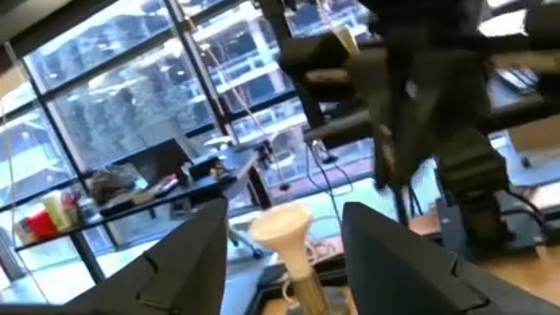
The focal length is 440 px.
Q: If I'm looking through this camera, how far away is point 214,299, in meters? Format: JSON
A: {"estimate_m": 0.086}
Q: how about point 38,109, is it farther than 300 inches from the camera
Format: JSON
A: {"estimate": false}
